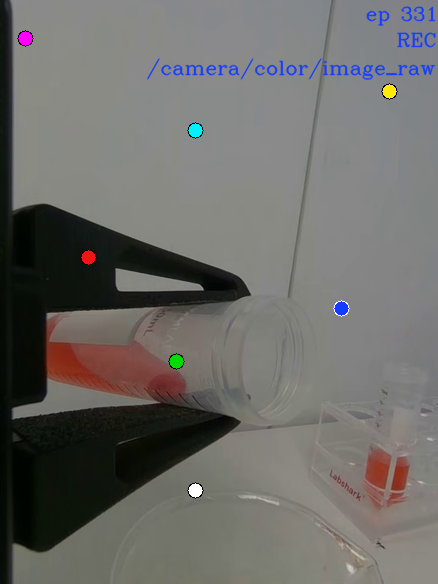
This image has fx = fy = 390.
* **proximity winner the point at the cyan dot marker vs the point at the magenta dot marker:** the point at the magenta dot marker
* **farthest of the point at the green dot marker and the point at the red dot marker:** the point at the green dot marker
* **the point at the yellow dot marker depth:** 0.438 m
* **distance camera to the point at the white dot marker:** 0.337 m
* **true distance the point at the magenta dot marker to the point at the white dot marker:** 0.401 m
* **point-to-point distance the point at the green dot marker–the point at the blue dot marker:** 0.390 m
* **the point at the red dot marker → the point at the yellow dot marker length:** 0.471 m
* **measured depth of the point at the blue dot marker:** 0.466 m
